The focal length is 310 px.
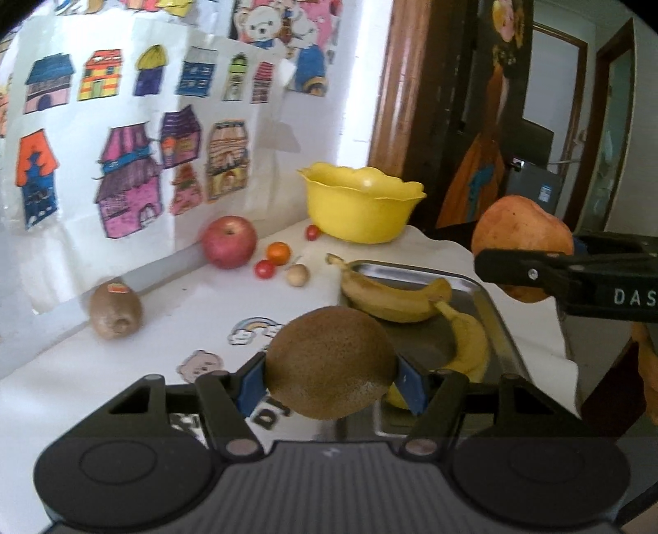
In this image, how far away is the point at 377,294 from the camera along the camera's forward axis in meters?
0.313

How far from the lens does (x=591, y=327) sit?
1.058 metres

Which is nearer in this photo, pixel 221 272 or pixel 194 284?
pixel 194 284

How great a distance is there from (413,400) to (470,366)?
154 mm

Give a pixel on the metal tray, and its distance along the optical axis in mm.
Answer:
(415, 273), 403 mm

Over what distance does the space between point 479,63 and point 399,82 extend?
45.0 centimetres

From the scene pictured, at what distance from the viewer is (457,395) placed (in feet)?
0.265

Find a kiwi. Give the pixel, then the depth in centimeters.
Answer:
(331,361), 12.6 centimeters

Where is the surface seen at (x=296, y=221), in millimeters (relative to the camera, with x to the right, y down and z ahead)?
(-65, -114, 533)

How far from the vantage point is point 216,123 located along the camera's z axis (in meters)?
0.301

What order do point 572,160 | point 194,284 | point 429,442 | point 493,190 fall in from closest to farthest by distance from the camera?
point 429,442, point 194,284, point 493,190, point 572,160

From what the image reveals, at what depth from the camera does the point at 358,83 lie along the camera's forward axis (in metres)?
0.510

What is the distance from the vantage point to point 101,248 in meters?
0.228

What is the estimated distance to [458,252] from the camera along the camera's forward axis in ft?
1.709

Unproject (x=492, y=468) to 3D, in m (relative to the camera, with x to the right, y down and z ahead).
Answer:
(0.031, 0.036, 0.046)

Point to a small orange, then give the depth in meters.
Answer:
(279, 252), 0.388 meters

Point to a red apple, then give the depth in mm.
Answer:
(228, 242), 340 mm

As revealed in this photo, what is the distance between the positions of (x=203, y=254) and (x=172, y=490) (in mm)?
353

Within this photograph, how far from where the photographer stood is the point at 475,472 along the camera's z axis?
4.6 cm

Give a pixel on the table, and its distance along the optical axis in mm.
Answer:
(172,324), 266 mm

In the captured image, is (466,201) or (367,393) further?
(466,201)

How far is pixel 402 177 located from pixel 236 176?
13.64 inches
